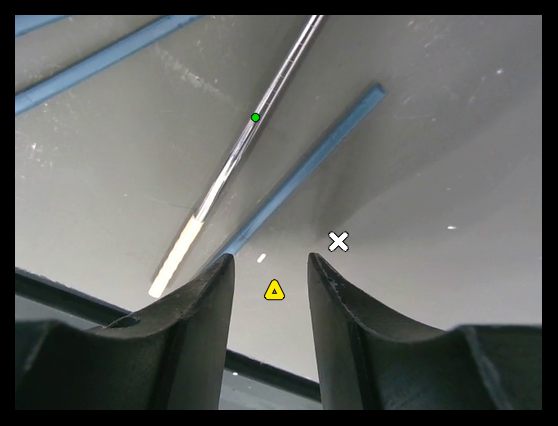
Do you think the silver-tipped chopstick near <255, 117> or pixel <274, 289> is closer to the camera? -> silver-tipped chopstick near <255, 117>
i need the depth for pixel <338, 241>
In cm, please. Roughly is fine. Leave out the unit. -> 15
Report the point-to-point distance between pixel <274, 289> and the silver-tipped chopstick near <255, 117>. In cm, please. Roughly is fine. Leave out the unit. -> 11
